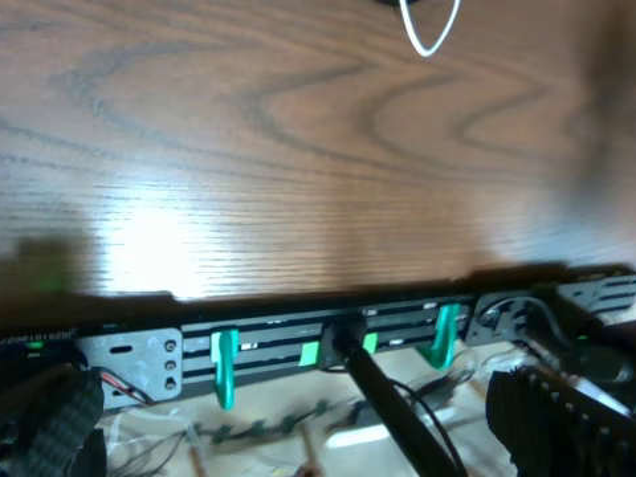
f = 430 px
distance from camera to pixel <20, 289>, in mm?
I'd estimate 291mm.
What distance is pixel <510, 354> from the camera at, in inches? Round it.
Somewhere near 21in.
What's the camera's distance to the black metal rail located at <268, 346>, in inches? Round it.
The camera is 15in from the black metal rail located at <268, 346>.
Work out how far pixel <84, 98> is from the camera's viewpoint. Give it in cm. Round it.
I'd estimate 26cm.
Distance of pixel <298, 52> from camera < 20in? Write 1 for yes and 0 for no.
1
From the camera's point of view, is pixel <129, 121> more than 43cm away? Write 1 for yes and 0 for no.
0
